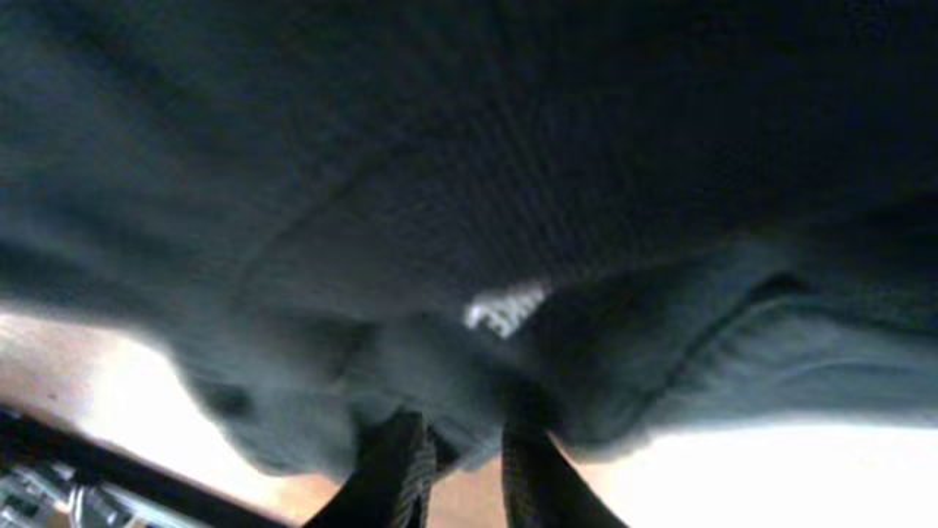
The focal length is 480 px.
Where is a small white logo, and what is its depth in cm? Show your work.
Location: (500, 310)
Edges: (465, 322), (538, 306)
Apparent size = sqrt((538 - 465)^2 + (322 - 306)^2) = 75 px
Real size: about 2.0 cm
Depth = focal length * real size / apparent size = 480 * 2.0 / 75 = 12.8 cm
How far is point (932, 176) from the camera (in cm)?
7.6
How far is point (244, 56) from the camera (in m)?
0.10
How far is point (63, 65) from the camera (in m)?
0.12
